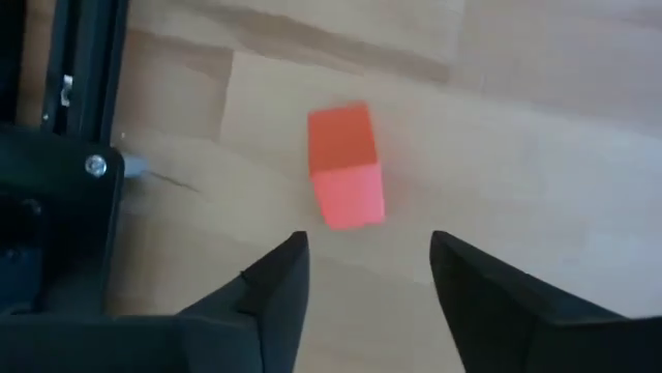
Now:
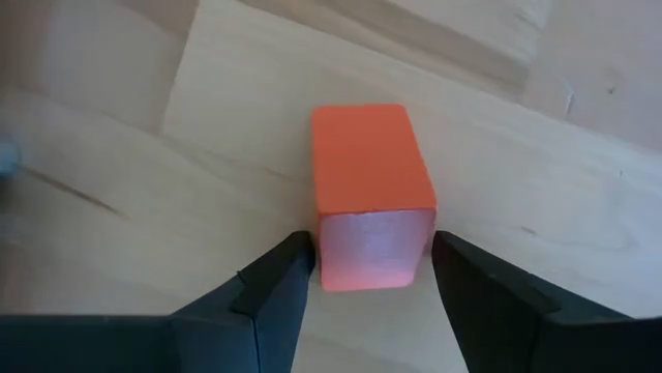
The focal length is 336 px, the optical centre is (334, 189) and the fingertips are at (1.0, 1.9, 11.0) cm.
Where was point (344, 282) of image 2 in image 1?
[339, 220]
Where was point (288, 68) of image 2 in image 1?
[289, 91]
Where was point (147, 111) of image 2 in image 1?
[210, 129]
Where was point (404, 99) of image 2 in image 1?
[368, 100]
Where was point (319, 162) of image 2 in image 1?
[311, 147]
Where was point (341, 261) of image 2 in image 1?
[333, 203]
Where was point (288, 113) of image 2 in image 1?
[293, 119]
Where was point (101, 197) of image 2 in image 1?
[193, 184]
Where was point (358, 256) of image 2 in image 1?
[342, 199]
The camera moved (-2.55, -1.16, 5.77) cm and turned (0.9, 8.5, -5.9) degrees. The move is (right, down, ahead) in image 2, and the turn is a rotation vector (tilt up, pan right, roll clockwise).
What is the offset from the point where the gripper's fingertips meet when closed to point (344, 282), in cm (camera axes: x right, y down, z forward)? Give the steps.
Match in image 1: (339, 220)
Lens distortion: small
Without the rotation = (339, 220) rotated by (-0.9, -8.5, 5.9) degrees = (285, 223)
Disparity in x = 285 − 344 = -59 px
Pixels from centre = 285 − 334 = -49 px
Depth = (focal length × move right − pixels from centre × move ahead) / disparity = (336 × (-2.55) − (-49) × 5.77) / (-59) = (-856.8 − (-282.73)) / (-59) = -574.07 / (-59) = 9.7 cm
Right of the camera = (x − centre x) × depth / focal length = (344 − 334) × 9.7 / 336 = 0.3 cm
Down from the camera = (y − centre y) × depth / focal length = (282 − 189) × 9.7 / 336 = 2.7 cm
From the fingertips = (right, down, depth) − fingertips = (0.3, 2.7, 9.7) − (1.0, 1.9, 11.0) = (-0.7, 0.8, -1.3) cm
Between the fingers? yes
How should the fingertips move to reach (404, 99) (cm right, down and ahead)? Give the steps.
Match in image 1: (368, 100)
Lens distortion: small
Without the rotation = (368, 100) rotated by (-0.9, -8.5, 5.9) degrees = (327, 107)
Disparity in x = 327 − 404 = -77 px
Pixels from centre = 327 − 334 = -7 px
Depth = (focal length × move right − pixels from centre × move ahead) / disparity = (336 × (-2.55) − (-7) × 5.77) / (-77) = (-856.8 − (-40.39)) / (-77) = -816.41 / (-77) = 10.6 cm
Right of the camera = (x − centre x) × depth / focal length = (404 − 334) × 10.6 / 336 = 2.2 cm
Down from the camera = (y − centre y) × depth / focal length = (99 − 189) × 10.6 / 336 = -2.8 cm
From the fingertips = (right, down, depth) − fingertips = (2.2, -2.8, 10.6) − (1.0, 1.9, 11.0) = (1.2, -4.7, -0.4) cm
Between the fingers? no
